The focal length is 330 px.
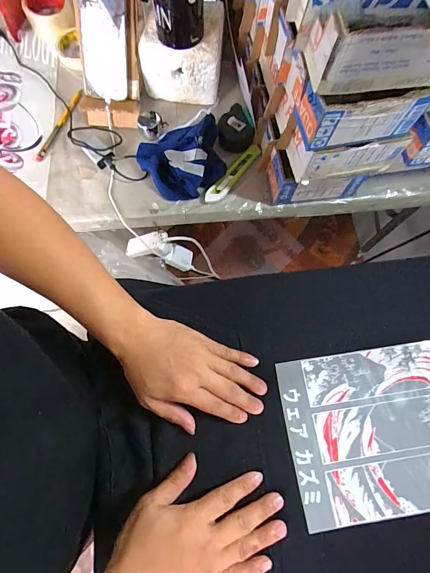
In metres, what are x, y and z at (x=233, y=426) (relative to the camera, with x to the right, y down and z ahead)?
(0.021, 0.159, 0.378)

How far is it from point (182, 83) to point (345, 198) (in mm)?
388

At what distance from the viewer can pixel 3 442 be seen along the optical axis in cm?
23.7

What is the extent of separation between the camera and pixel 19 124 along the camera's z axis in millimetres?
667

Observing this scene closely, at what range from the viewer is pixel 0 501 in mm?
226

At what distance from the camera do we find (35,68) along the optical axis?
2.361ft

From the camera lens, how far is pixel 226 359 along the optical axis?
0.373 meters

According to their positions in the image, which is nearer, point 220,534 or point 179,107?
point 220,534

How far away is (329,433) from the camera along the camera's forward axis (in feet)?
1.233

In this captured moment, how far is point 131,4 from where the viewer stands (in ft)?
1.798

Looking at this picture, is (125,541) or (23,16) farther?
(23,16)

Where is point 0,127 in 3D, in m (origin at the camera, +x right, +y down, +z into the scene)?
(-0.429, -0.318, 0.664)

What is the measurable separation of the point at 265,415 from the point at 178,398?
0.107 meters

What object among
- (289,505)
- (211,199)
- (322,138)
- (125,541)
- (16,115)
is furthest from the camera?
(16,115)

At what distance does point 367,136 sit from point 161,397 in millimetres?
430

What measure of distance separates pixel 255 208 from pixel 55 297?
40.6 centimetres

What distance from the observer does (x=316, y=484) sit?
36.0 centimetres

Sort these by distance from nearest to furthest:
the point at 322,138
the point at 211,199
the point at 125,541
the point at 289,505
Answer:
the point at 125,541 → the point at 289,505 → the point at 322,138 → the point at 211,199

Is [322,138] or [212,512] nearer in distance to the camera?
[212,512]

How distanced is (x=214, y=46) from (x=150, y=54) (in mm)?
119

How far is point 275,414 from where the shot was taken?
37.9 cm

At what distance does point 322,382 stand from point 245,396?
0.096 m

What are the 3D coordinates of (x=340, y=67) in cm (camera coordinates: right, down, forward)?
(13.4, -23.3, 35.3)
